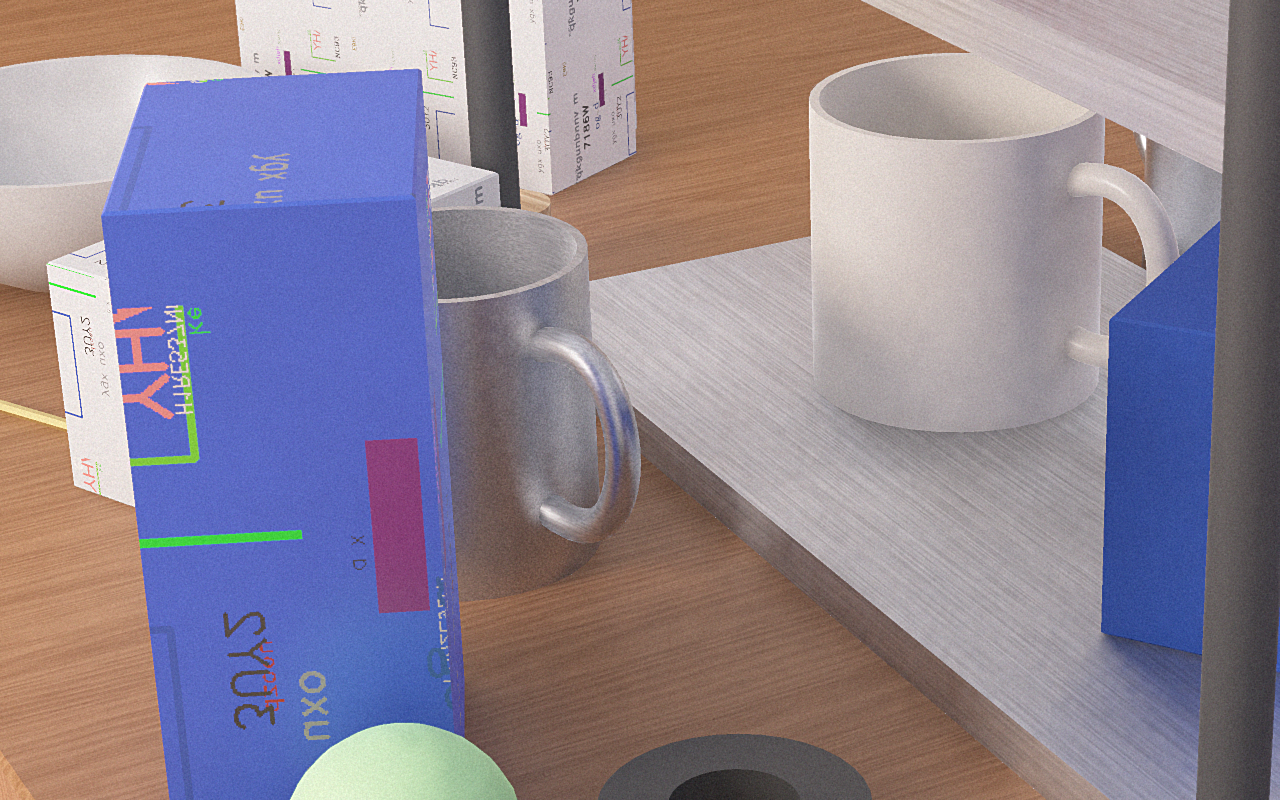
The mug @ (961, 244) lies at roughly 0.895 meters from the camera.
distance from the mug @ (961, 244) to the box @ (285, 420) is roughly 0.285 meters
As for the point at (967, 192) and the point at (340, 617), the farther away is the point at (967, 192).
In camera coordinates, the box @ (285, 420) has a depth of 0.677 meters.
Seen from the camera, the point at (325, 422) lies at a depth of 0.678 meters.
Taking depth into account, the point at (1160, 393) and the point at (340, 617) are 0.219 meters apart.
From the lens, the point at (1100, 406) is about 0.933 meters away.
